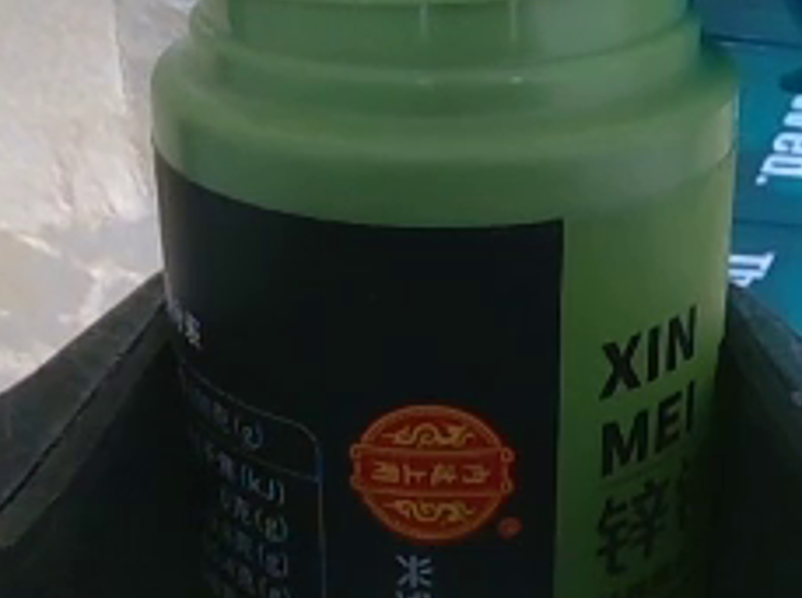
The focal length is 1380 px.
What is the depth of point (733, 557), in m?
0.121
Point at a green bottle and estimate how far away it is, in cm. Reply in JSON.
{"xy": [443, 110], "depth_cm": 9.4}
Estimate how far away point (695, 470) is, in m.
0.116
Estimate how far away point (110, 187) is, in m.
0.191
